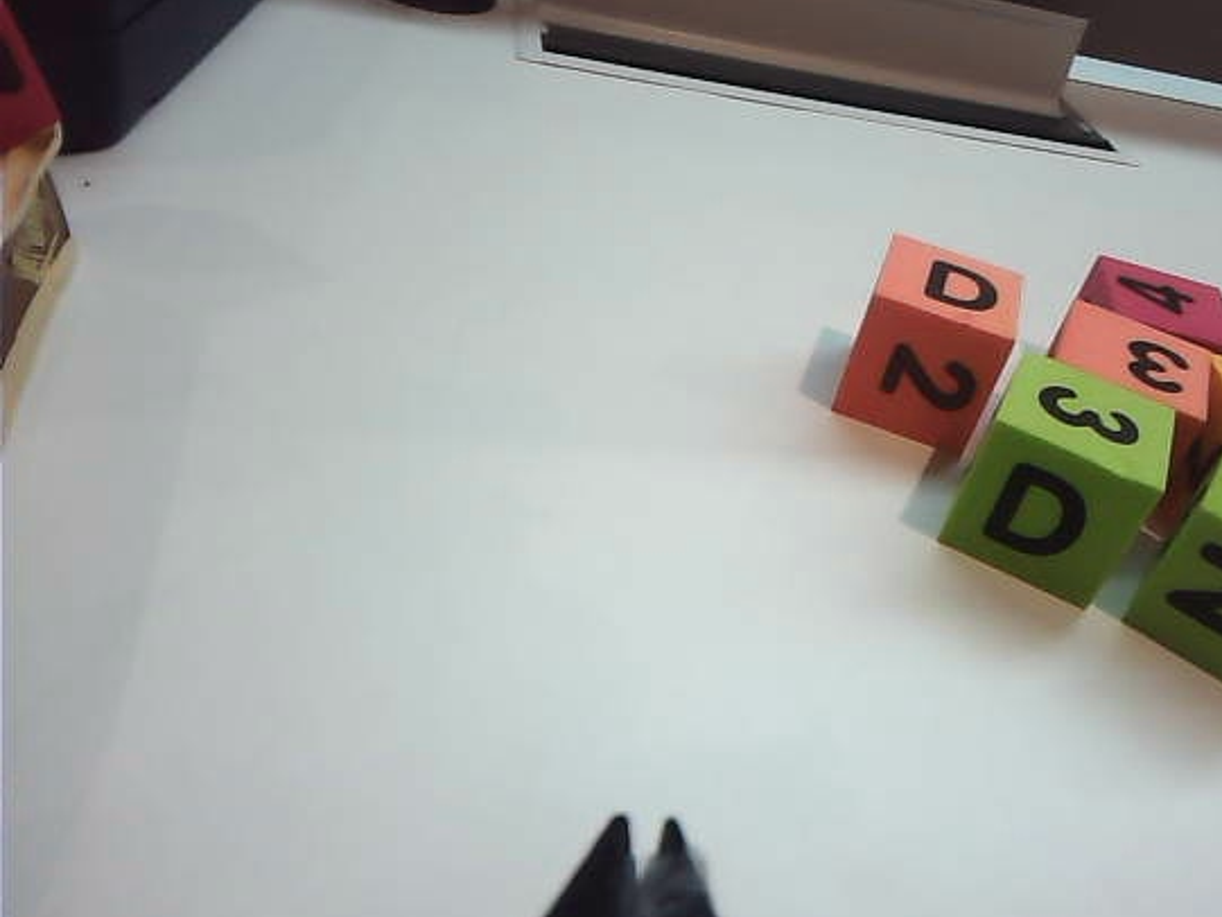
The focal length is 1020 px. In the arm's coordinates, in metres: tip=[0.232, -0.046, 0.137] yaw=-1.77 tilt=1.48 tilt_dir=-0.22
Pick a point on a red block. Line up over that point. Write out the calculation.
Red block: at (940, 321)
Going straight down, the gripper lands: below the image
Offset right in the image ≈ 0.086 m
Offset up in the image ≈ 0.248 m
Image right, in the arm's axes = (cos(yaw), sin(yaw)) = (cos(-1.77), sin(-1.77)) = (-0.198, -0.980)
Image up, in the arm's axes = (-sin(yaw), cos(yaw)) = (0.980, -0.198)
Move = offset right × image right + offset up × image up = 0.086 × (-0.198, -0.980) + 0.248 × (0.980, -0.198) = (0.226, -0.133) m
Goal = tip + move = (0.232, -0.046) + (0.226, -0.133) = (0.458, -0.179) m
Length of the move = √(0.226² + (-0.133)²) = 0.262 m
Lined up already (within 0.02 m)? 0.262 ≥ 0.02, so no
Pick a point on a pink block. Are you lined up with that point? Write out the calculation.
Pink block: at (1182, 308)
Going straight down, the gripper lands: below the image
Offset right in the image ≈ 0.186 m
Offset up in the image ≈ 0.295 m
Image right, in the arm's axes = (cos(yaw), sin(yaw)) = (cos(-1.77), sin(-1.77)) = (-0.198, -0.980)
Image up, in the arm's axes = (-sin(yaw), cos(yaw)) = (0.980, -0.198)
Move = offset right × image right + offset up × image up = 0.186 × (-0.198, -0.980) + 0.295 × (0.980, -0.198) = (0.252, -0.241) m
Goal = tip + move = (0.232, -0.046) + (0.252, -0.241) = (0.484, -0.287) m
Length of the move = √(0.252² + (-0.241)²) = 0.349 m
Lined up (within 0.02 m)? 0.349 ≥ 0.02, so no
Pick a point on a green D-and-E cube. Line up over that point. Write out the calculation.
Green D-and-E cube: at (1062, 488)
Going straight down, the gripper lands: below the image
Offset right in the image ≈ 0.118 m
Offset up in the image ≈ 0.185 m
Image right, in the arm's axes = (cos(yaw), sin(yaw)) = (cos(-1.77), sin(-1.77)) = (-0.198, -0.980)
Image up, in the arm's axes = (-sin(yaw), cos(yaw)) = (0.980, -0.198)
Move = offset right × image right + offset up × image up = 0.118 × (-0.198, -0.980) + 0.185 × (0.980, -0.198) = (0.158, -0.152) m
Goal = tip + move = (0.232, -0.046) + (0.158, -0.152) = (0.390, -0.198) m
Length of the move = √(0.158² + (-0.152)²) = 0.219 m
Lined up already (within 0.02 m)? 0.219 ≥ 0.02, so no
